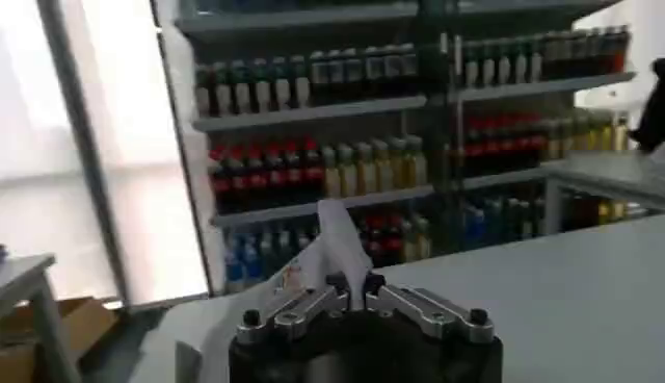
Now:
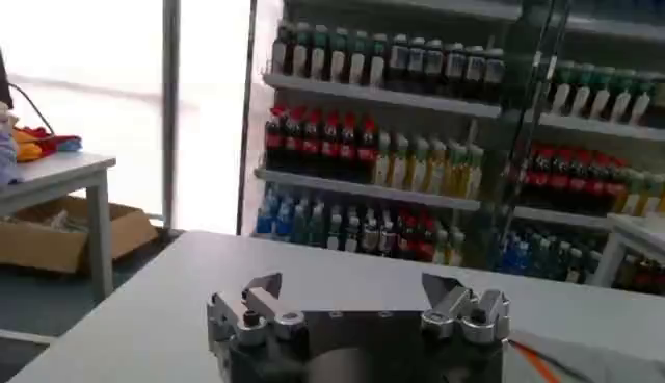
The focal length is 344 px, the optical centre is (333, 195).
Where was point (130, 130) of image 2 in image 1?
[55, 216]
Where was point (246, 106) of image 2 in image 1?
[183, 158]
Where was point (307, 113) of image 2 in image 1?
[245, 149]
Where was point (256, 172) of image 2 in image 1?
[211, 221]
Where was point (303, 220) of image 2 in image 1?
[273, 253]
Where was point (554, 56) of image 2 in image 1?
[457, 39]
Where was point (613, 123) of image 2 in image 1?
[519, 84]
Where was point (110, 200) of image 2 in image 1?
[56, 298]
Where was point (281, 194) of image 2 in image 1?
[241, 236]
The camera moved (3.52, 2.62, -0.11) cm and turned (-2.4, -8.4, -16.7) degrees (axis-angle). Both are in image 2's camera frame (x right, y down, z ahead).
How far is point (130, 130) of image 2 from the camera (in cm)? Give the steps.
Same point in image 1: (55, 216)
Lens distortion: small
With the camera's turn undone = (55, 216) rotated by (2.4, 8.4, 16.7) degrees = (136, 134)
Disparity in x = 136 - 130 = 6 px, too small to triangulate
Estimated depth ≈ 202.5 cm
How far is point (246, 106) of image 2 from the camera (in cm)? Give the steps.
Same point in image 1: (183, 158)
Lens distortion: small
With the camera's turn undone = (183, 158) rotated by (2.4, 8.4, 16.7) degrees = (256, 113)
Disparity in x = 256 - 246 = 10 px
Pixels from centre = 256 - 333 = -77 px
Depth = (focal length × move right - pixels from centre × move ahead) / disparity = (344 × 3.52 - (-77) × (-0.11)) / 10 = (1210.88 - 8.47) / 10 = 1202.41 / 10 = 120.2 cm
